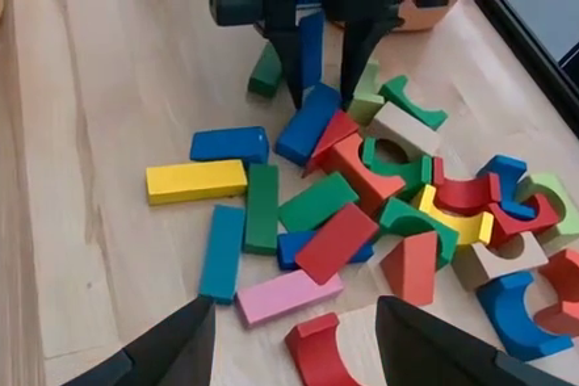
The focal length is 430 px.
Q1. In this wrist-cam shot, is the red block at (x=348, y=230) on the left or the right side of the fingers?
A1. right

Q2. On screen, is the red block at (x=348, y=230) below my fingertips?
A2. No

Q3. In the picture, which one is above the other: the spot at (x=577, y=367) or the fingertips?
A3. The fingertips

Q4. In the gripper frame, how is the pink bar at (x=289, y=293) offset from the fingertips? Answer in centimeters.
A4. 1.2 right, then 8.4 down, then 16.8 forward

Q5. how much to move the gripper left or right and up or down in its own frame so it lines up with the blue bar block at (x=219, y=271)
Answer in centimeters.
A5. 3.6 left, then 6.9 down

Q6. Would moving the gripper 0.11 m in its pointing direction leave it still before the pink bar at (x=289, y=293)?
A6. Yes

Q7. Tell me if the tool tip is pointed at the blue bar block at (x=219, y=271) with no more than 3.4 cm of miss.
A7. No

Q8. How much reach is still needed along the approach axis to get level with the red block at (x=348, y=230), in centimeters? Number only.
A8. 19.3

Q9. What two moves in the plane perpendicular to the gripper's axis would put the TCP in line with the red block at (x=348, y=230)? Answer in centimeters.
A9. 5.6 right, then 4.7 down

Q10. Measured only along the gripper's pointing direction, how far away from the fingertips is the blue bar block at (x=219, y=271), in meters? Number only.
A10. 0.172

